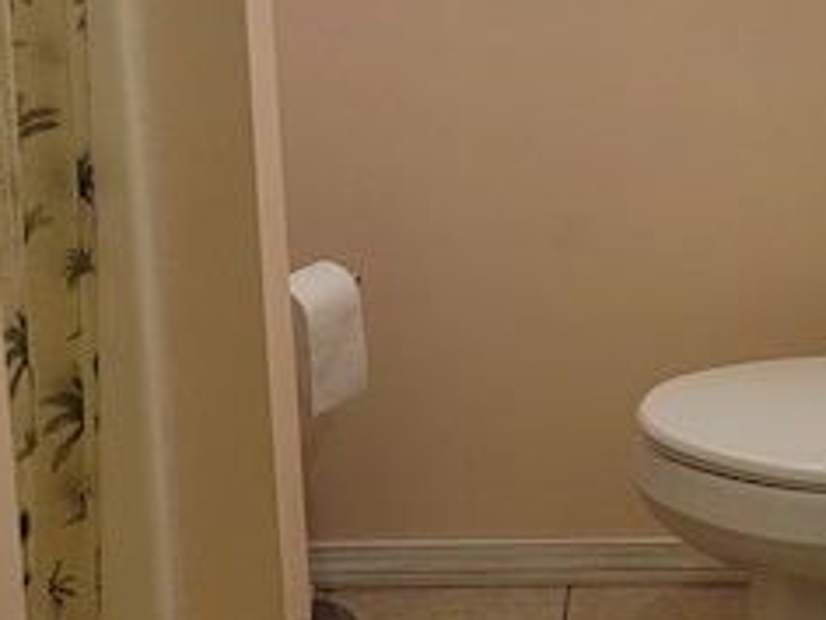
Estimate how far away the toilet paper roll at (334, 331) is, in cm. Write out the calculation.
Edges: (321, 261), (338, 411)
Actual size ≈ 20.2 cm
Size in pixels = √((338 - 321)² + (411 - 261)²) = 151 px
Focal length ≈ 2010 px
Depth = focal length · actual size / size in pixels = 2010 · 20.2 / 151 = 268.9 cm
